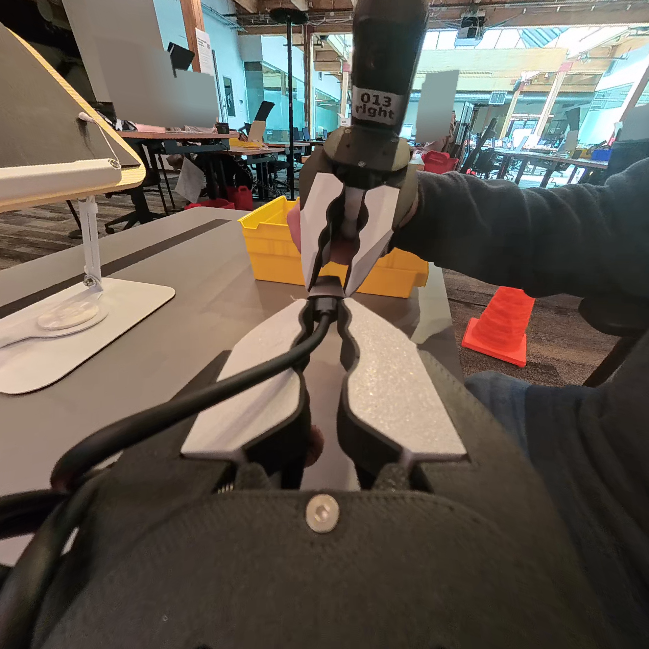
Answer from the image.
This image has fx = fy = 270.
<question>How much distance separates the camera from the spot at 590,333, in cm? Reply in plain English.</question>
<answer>Measured from the camera, the spot at 590,333 is 162.1 cm away.</answer>
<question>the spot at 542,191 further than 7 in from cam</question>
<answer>yes</answer>
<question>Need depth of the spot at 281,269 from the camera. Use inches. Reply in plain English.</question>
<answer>In camera coordinates, the spot at 281,269 has a depth of 17.8 in.</answer>
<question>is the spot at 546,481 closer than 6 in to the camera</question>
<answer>no</answer>
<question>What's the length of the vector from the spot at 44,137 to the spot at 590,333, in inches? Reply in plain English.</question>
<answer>The segment joining the spot at 44,137 and the spot at 590,333 has a length of 91.2 in.</answer>
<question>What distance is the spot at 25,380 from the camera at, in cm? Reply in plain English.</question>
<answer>The spot at 25,380 has a depth from the camera of 27.3 cm.</answer>
